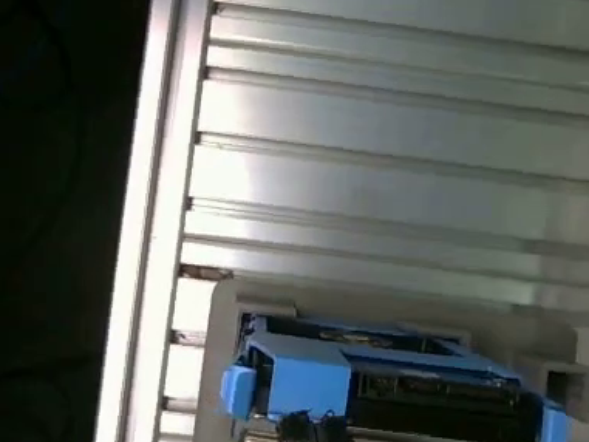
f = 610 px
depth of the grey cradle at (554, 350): 36.5 cm.
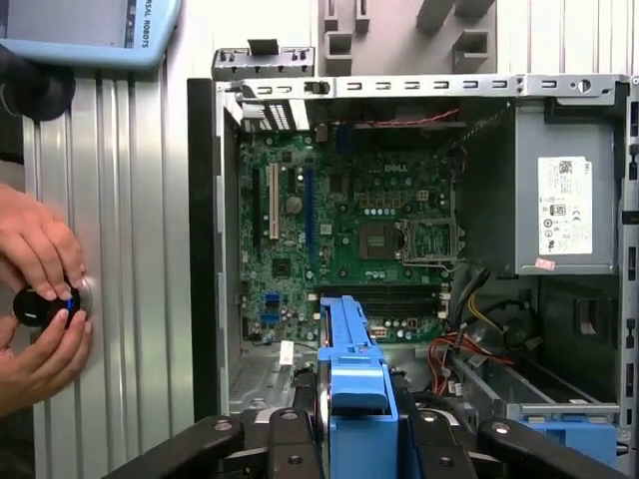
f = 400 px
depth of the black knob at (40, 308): 43.7 cm.
